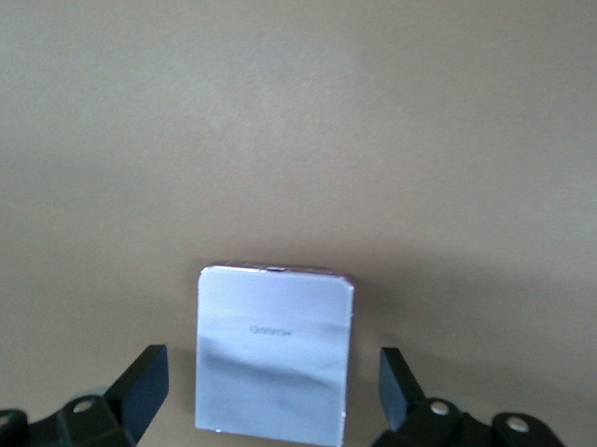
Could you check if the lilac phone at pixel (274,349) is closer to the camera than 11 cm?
no
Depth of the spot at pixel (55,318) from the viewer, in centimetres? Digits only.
19.7
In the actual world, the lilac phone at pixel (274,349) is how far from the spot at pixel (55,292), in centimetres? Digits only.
12.6
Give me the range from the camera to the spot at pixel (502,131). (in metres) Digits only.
0.174
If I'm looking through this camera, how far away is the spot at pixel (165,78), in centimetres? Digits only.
18.3
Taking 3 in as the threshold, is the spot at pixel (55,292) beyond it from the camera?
yes
